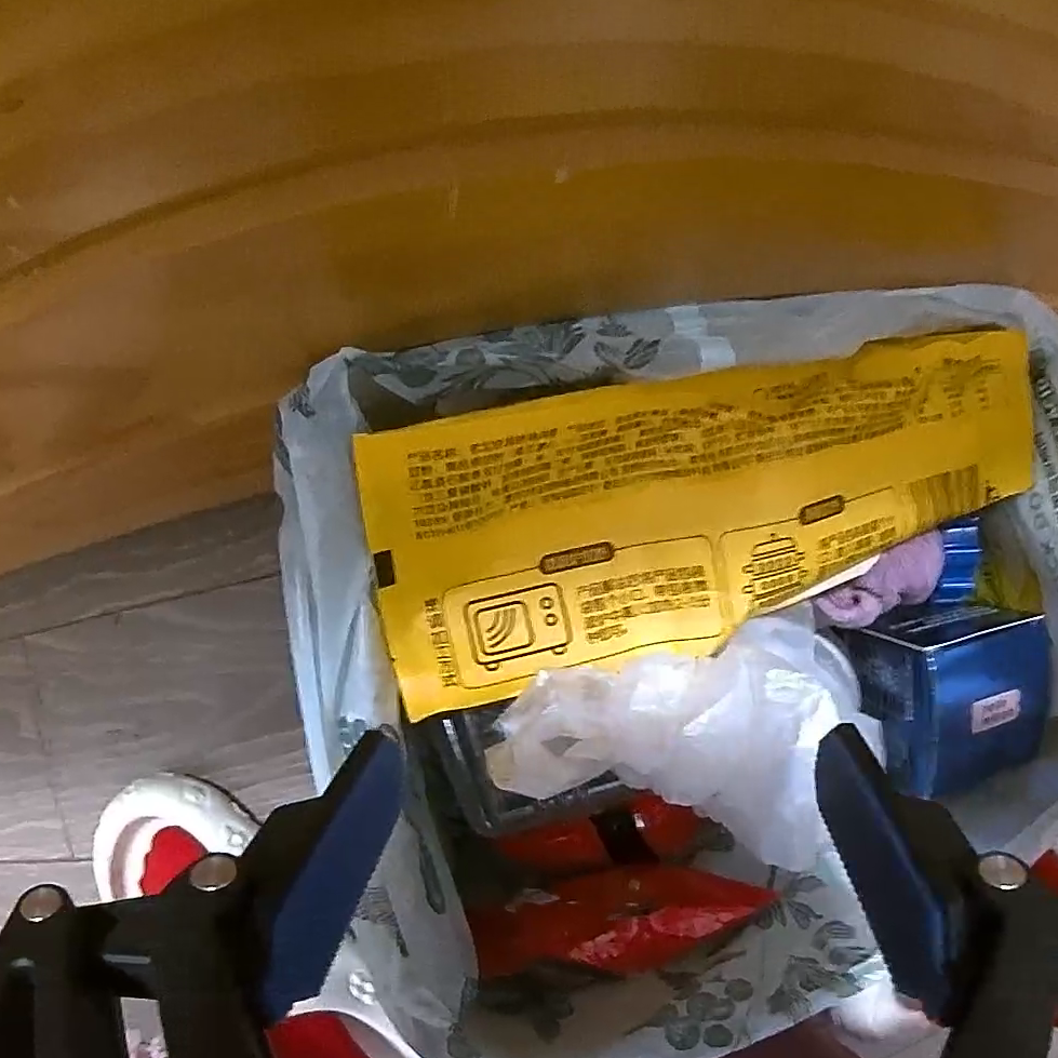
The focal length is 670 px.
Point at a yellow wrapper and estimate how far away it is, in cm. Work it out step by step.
Location: (679, 499)
Edge pixels: (682, 377), (732, 631)
Apparent span = sqrt((732 - 682)^2 + (631 - 377)^2) = 259 px
Actual span ≈ 6.8 cm
Depth = focal length * actual span / apparent span = 670 * 6.8 / 259 = 17.6 cm
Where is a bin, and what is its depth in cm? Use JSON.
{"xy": [313, 532], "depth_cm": 13.8}
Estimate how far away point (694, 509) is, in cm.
16.9
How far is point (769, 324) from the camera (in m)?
0.163
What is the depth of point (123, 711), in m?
0.289
